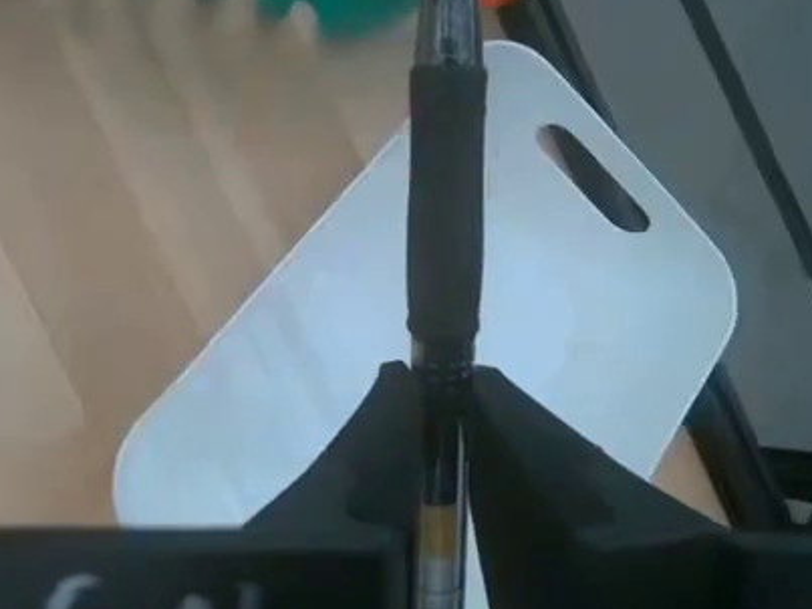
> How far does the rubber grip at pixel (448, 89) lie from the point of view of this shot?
80 millimetres.
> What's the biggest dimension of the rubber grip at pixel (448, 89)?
35 millimetres.
